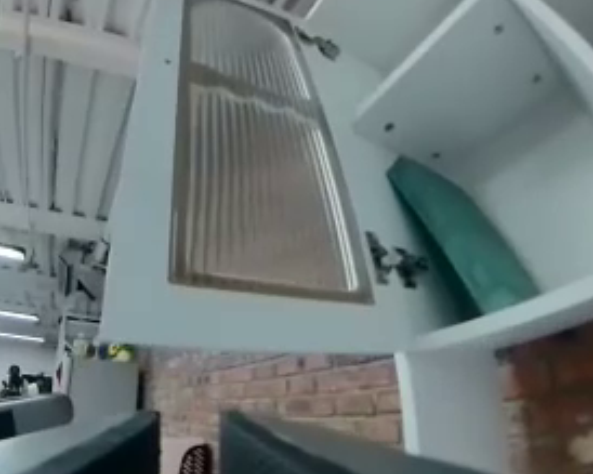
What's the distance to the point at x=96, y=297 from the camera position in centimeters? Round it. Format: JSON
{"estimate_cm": 313}

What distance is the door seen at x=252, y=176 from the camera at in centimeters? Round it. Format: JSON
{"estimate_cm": 33}

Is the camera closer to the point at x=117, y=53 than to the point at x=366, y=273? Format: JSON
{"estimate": false}

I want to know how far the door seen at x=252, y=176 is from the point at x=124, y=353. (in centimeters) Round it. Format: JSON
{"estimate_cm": 230}

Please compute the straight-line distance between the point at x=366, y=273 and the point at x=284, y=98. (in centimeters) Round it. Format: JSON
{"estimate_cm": 25}

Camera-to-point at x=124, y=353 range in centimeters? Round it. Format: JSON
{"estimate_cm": 208}

